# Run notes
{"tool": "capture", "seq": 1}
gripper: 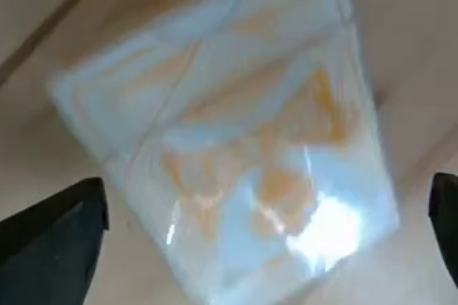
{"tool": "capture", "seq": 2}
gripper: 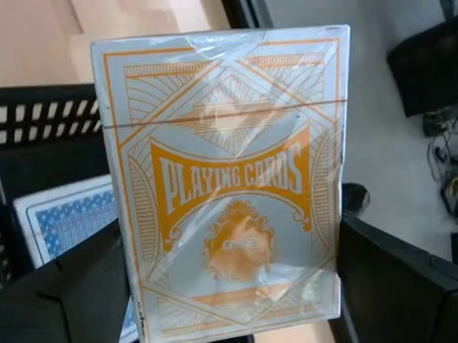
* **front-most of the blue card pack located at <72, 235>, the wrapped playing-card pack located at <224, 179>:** The wrapped playing-card pack
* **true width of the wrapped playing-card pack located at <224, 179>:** 6.5 cm
